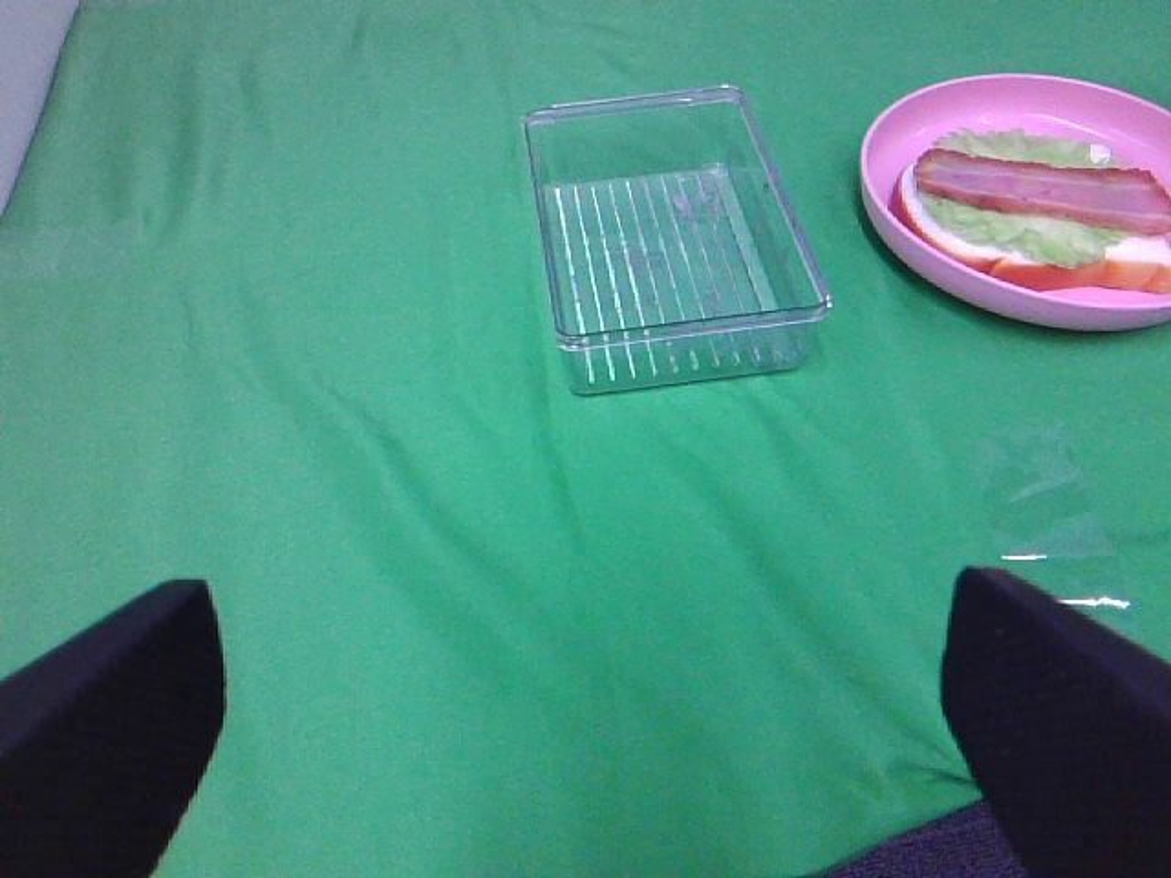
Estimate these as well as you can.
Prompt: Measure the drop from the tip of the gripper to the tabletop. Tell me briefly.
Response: The tips are 9 in up.

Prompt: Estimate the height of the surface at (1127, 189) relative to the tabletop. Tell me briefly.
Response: It's 1 in up.

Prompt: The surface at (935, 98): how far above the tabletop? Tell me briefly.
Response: Its height is 1 in.

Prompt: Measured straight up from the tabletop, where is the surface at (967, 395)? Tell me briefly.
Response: It's 0 in up.

